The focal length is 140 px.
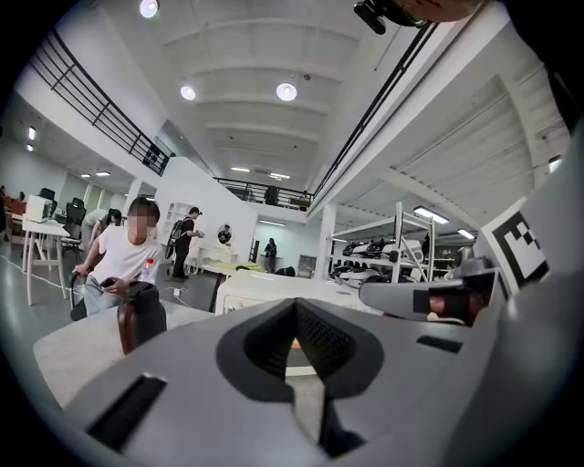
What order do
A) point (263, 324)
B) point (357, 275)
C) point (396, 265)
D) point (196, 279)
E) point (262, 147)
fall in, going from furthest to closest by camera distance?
1. point (262, 147)
2. point (196, 279)
3. point (357, 275)
4. point (396, 265)
5. point (263, 324)

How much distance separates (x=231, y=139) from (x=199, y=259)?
5.131 m

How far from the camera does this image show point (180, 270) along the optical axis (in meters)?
2.522

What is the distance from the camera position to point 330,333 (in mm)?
62

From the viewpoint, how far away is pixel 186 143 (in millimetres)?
4050

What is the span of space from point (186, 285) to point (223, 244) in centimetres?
133.4

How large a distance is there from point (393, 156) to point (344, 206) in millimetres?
2461

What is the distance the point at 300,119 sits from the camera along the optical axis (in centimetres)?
379.0

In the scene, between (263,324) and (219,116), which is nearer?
(263,324)

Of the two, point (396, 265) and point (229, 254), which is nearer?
point (396, 265)

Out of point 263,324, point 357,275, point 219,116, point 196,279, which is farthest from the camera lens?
point 219,116

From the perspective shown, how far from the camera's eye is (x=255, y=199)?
545.4 cm

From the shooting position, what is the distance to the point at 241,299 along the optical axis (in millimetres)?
280

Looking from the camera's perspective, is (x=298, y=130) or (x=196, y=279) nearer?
(x=196, y=279)

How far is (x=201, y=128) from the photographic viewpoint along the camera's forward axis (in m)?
4.106

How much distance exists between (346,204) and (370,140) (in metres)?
2.331

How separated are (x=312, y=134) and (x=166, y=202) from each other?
5.307 metres

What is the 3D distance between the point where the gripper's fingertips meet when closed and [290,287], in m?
0.282

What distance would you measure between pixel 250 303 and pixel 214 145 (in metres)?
7.519

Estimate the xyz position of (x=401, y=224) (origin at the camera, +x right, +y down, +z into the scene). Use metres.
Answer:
(0.953, -0.055, 1.025)

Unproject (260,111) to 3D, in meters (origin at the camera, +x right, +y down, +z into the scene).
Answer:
(-1.085, -3.991, 3.639)

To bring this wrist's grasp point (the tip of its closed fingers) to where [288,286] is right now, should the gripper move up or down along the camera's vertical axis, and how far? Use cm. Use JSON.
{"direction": "down", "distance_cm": 10.9}

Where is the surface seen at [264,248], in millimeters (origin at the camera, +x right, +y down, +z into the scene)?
(-1144, 694, 5313)

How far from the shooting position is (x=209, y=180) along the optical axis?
3.591 metres

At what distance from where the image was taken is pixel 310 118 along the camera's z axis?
370.2cm

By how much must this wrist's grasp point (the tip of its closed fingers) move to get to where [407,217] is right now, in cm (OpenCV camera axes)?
(109.1, -18.4, 97.8)

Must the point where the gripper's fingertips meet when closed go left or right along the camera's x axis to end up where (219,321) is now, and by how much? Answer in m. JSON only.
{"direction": "left", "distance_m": 0.049}
